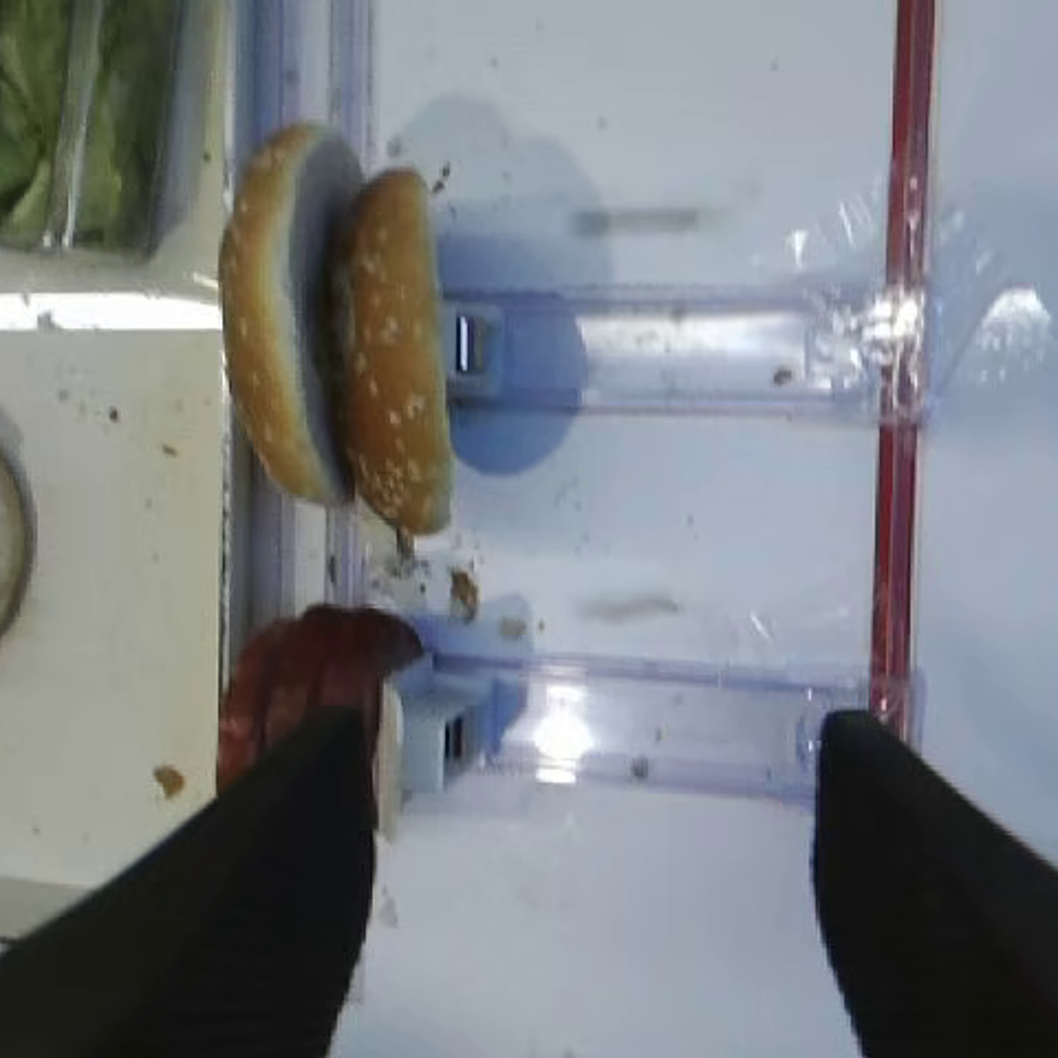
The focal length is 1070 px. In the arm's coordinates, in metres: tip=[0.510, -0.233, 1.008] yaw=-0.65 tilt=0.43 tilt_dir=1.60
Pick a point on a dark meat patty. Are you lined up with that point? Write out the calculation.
Dark meat patty: pixel (303, 664)
Where the gripper would land: (778, 580)
Error right in the image ≈ -0.117 m
Error up in the image ≈ -0.020 m
Image right, in the arm's axes = (cos(yaw), sin(yaw)) = (cos(-0.65), sin(-0.65)) = (0.796, -0.605)
Image up, in the arm's axes = (-sin(yaw), cos(yaw)) = (0.605, 0.796)
Move = error right × image right + error up × image up = -0.117 × (0.796, -0.605) + (-0.020) × (0.605, 0.796) = (-0.105, 0.055) m
Target = tip + move = (0.510, -0.233) + (-0.105, 0.055) = (0.405, -0.178) m
Length of the move = √((-0.105)² + 0.055²) = 0.119 m
Lined up (within 0.02 m)? 0.119 ≥ 0.02, so no
